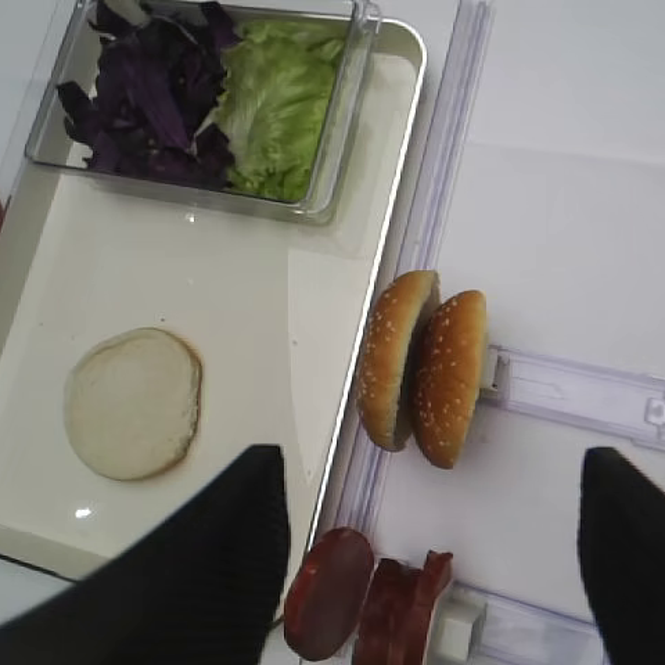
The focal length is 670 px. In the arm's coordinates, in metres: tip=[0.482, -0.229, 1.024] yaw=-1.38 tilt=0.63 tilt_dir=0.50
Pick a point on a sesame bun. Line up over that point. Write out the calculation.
Sesame bun: pixel (445, 394)
Going straight down, the gripper lands at: (532, 471)
Error right in the image ≈ -0.034 m
Error up in the image ≈ 0.035 m
Image right, in the arm's axes = (cos(yaw), sin(yaw)) = (cos(-1.38), sin(-1.38)) = (0.190, -0.982)
Image up, in the arm's axes = (-sin(yaw), cos(yaw)) = (0.982, 0.190)
Move = error right * image right + error up * image up = -0.034 * (0.190, -0.982) + 0.035 * (0.982, 0.190) = (0.028, 0.040) m
New position = tip + move = (0.482, -0.229) + (0.028, 0.040) = (0.510, -0.189) m
Distance to move = sqrt(0.028^2 + 0.040^2) = 0.049 m
Lined up before moving (within 0.02 m)? 0.049 >= 0.02, so no
